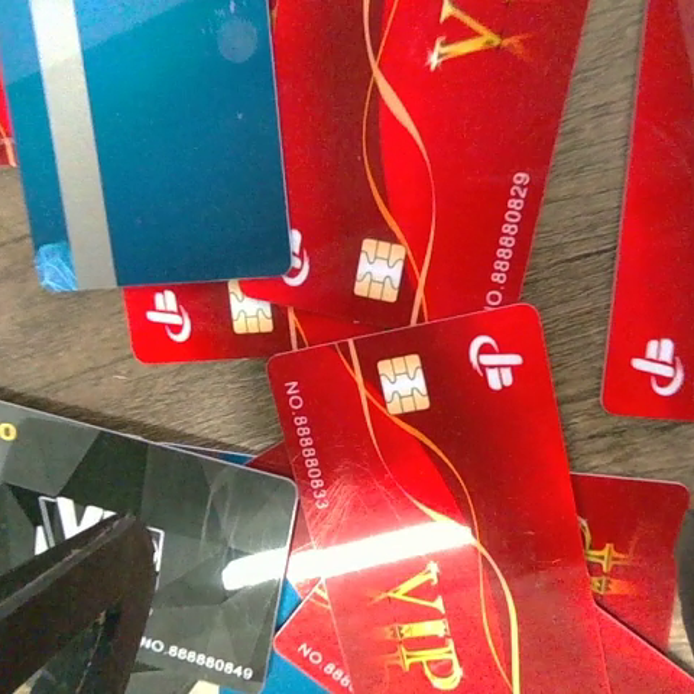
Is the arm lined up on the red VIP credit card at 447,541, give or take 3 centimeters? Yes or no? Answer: yes
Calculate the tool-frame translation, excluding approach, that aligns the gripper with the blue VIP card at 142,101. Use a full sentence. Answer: To line the gripper up with the blue VIP card at 142,101, it should move 5.2 centimeters left and 6.9 centimeters up.
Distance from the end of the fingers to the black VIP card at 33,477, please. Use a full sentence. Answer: The straight-line distance between the gripper tips and the black VIP card at 33,477 is 9.0 centimeters.
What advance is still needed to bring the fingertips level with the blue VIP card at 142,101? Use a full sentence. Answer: Moving straight along its axis, the tool tip reaches the level of the blue VIP card at 142,101 after 4.3 centimeters.
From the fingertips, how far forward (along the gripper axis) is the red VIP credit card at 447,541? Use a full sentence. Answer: Ignoring sideways offset, the red VIP credit card at 447,541 is ahead of the fingertips along the approach axis by 1.5 centimeters.
